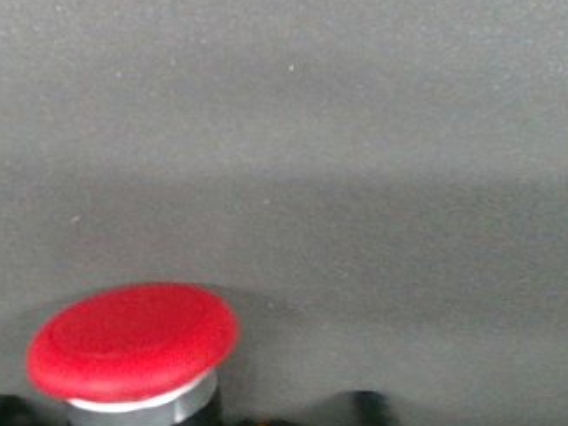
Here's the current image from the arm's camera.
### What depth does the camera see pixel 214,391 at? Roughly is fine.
0.13m

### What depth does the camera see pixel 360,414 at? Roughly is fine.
0.15m

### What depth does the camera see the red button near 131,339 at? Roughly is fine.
0.12m

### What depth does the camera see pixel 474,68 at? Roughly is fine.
0.13m

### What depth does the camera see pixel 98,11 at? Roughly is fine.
0.13m

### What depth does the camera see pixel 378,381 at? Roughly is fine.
0.15m

